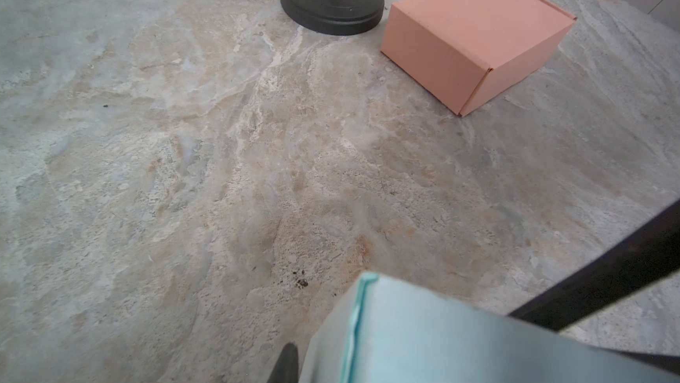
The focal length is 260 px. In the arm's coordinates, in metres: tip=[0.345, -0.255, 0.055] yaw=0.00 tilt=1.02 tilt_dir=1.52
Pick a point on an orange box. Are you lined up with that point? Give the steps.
Orange box: pixel (469, 35)
Spot straight below the gripper: (304, 364)
Gap right in the picture ≈ 0.131 m
Gap up in the picture ≈ 0.216 m
Picture right, in the arm's axes = (cos(yaw), sin(yaw)) = (cos(0.00), sin(0.00)) = (1.000, 0.000)
Picture up, in the arm's axes = (-sin(yaw), cos(yaw)) = (0.000, 1.000)
Move = gap right × picture right + gap up × picture up = 0.131 × (1.000, 0.000) + 0.216 × (0.000, 1.000) = (0.131, 0.216) m
Target = tip + move = (0.345, -0.255) + (0.131, 0.216) = (0.476, -0.039) m
Length of the move = √(0.131² + 0.216²) = 0.253 m
Lined up (within 0.02 m)? 0.253 ≥ 0.02, so no
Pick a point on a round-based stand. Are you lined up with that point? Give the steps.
Round-based stand: pixel (336, 8)
Spot straight below the gripper: (304, 364)
Gap right in the picture ≈ 0.028 m
Gap up in the picture ≈ 0.295 m
Picture right, in the arm's axes = (cos(yaw), sin(yaw)) = (cos(0.00), sin(0.00)) = (1.000, 0.000)
Picture up, in the arm's axes = (-sin(yaw), cos(yaw)) = (0.000, 1.000)
Move = gap right × picture right + gap up × picture up = 0.028 × (1.000, 0.000) + 0.295 × (0.000, 1.000) = (0.028, 0.295) m
Target = tip + move = (0.345, -0.255) + (0.028, 0.295) = (0.373, 0.040) m
Length of the move = √(0.028² + 0.295²) = 0.296 m
Lined up (within 0.02 m)? 0.296 ≥ 0.02, so no
